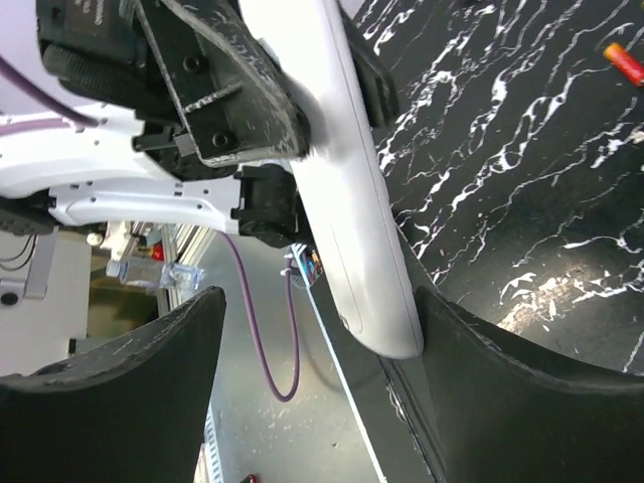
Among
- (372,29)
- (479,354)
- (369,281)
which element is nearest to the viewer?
(479,354)

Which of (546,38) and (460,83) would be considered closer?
(546,38)

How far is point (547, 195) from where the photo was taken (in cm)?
34.1

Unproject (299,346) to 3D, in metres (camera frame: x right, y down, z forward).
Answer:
(-0.038, 0.143, 0.559)

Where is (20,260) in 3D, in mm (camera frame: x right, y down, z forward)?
(-510, 24, 651)

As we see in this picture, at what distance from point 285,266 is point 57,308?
2105 mm

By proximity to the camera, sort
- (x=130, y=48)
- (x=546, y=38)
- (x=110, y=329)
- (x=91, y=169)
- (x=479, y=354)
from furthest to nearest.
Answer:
(x=110, y=329) → (x=546, y=38) → (x=91, y=169) → (x=130, y=48) → (x=479, y=354)

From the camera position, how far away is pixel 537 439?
0.065 m

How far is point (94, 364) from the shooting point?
7.7 centimetres

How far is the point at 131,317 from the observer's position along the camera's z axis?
343.4 cm

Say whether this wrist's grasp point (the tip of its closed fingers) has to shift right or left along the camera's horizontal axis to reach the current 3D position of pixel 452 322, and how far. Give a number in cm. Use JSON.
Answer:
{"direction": "right", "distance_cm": 3.6}

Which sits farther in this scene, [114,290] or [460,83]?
[114,290]

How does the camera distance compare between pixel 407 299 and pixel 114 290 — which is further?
pixel 114 290

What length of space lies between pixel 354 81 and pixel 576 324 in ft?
0.967

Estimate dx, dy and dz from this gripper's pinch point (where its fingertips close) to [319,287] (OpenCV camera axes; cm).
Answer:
(-0.7, 3.8, 39.9)

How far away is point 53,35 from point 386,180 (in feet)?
1.202

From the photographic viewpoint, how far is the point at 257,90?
112 millimetres

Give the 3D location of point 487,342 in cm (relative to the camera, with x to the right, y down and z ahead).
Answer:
(3.7, 2.2, 9.1)

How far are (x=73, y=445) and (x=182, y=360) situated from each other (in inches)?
1.69

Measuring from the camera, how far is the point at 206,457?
704 mm

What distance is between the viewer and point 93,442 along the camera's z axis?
0.064 metres

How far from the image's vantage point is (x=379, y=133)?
0.519 m

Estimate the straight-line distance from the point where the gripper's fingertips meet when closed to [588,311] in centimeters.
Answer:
25.7

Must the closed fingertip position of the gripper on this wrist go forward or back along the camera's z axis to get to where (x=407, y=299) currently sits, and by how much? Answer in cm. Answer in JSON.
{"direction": "back", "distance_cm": 2.1}

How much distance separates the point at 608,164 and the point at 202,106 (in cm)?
31.5

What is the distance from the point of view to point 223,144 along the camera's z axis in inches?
6.27

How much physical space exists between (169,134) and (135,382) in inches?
9.66
